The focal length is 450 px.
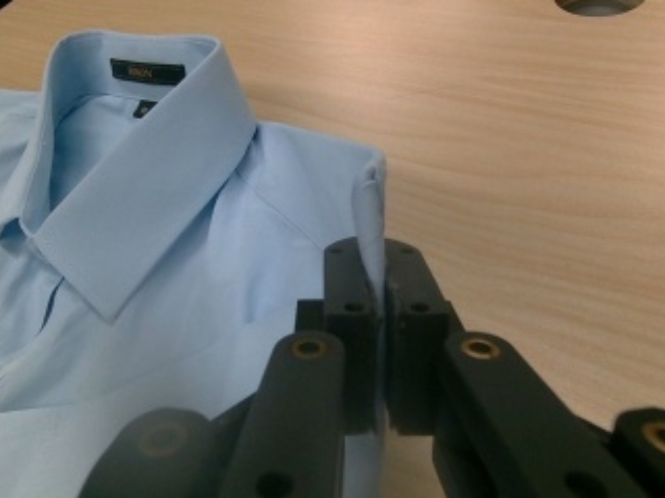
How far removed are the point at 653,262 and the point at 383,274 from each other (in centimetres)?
13.6

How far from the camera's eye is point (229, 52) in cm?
32.1

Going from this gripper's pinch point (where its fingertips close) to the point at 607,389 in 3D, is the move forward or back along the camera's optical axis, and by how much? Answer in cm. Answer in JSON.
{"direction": "forward", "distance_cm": 4.0}

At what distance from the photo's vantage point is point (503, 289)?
179 millimetres

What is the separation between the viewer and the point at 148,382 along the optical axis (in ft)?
0.613

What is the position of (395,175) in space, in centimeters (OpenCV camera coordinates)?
(3.1, -3.7, 22.4)

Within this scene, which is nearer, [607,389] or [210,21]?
[607,389]

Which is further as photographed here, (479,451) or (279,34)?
(279,34)

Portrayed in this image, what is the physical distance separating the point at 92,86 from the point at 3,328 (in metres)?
0.147

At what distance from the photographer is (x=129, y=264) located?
0.666ft

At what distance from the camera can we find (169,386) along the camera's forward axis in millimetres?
184

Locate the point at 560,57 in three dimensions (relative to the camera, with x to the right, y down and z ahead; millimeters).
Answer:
(124, -105, 245)

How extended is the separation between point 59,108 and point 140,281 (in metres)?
0.130

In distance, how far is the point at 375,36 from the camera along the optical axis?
29.3 centimetres

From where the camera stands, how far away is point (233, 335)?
0.191m

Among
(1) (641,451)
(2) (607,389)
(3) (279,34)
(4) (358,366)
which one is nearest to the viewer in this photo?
(1) (641,451)

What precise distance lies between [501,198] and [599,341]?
0.238 ft

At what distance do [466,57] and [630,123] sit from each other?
0.316ft

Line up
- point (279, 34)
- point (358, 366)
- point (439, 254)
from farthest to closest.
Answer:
point (279, 34)
point (439, 254)
point (358, 366)

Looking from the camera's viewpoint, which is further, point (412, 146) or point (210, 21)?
point (210, 21)

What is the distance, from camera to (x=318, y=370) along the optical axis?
2.57 inches

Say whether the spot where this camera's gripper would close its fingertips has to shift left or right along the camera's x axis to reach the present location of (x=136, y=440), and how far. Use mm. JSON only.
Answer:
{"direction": "left", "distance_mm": 32}

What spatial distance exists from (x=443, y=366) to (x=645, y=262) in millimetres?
145

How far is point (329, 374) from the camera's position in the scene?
6.5 cm

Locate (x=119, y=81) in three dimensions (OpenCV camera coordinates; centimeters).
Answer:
(-12.6, -9.9, 26.5)

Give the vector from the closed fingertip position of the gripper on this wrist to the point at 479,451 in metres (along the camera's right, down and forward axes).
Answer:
(0.011, 0.019, -0.055)

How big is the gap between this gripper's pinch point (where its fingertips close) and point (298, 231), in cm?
9.8
